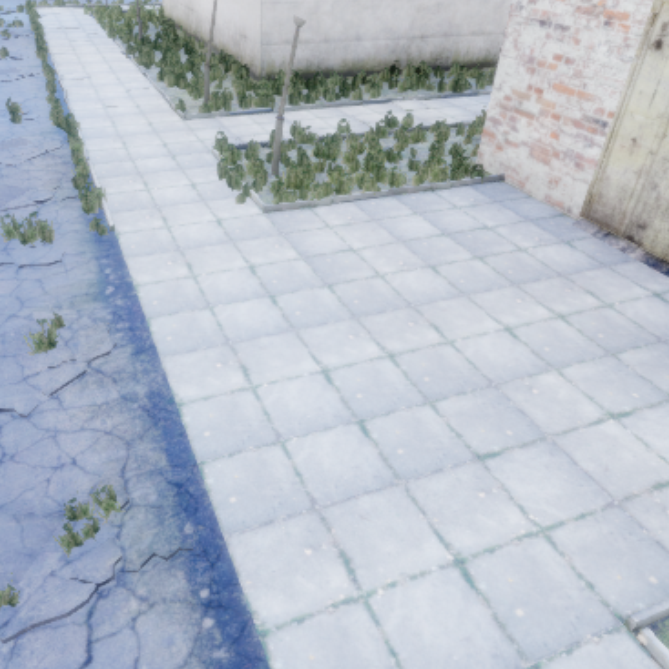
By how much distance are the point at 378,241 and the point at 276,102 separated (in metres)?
10.1

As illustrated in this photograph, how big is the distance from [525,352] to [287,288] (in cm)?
370

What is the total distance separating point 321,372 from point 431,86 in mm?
16671

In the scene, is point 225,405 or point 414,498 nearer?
point 414,498

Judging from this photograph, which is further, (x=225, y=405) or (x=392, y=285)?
(x=392, y=285)

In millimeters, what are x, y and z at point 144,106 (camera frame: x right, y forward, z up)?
(-6029, 17727, 7204)

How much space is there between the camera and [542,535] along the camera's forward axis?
20.0 feet

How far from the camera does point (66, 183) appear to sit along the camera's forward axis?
12.4 m

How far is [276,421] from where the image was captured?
6.99 metres

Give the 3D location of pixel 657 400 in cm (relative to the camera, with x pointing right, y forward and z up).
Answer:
(406, 802, -83)

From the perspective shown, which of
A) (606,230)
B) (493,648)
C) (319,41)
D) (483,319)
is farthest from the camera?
(319,41)

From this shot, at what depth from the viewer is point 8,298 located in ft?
28.2

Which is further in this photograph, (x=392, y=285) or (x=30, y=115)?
(x=30, y=115)

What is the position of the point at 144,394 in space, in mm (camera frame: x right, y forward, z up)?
(-2413, 7147, -759)

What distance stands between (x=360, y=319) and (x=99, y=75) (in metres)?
17.6

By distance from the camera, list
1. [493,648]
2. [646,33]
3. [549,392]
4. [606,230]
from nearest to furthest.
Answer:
[493,648]
[549,392]
[646,33]
[606,230]

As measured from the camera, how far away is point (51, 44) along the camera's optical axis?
25.2m

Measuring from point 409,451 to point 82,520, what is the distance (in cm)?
360

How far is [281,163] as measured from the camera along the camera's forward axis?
46.5 ft

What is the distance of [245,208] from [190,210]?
113 cm

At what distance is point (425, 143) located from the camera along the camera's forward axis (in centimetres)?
1624

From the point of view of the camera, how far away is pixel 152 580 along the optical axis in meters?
5.19

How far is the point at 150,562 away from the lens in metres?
5.33
